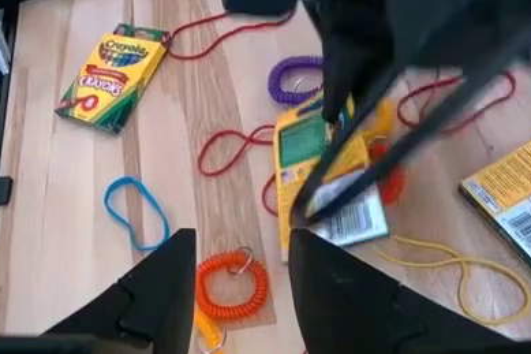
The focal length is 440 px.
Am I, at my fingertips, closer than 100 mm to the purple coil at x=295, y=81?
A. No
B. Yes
A

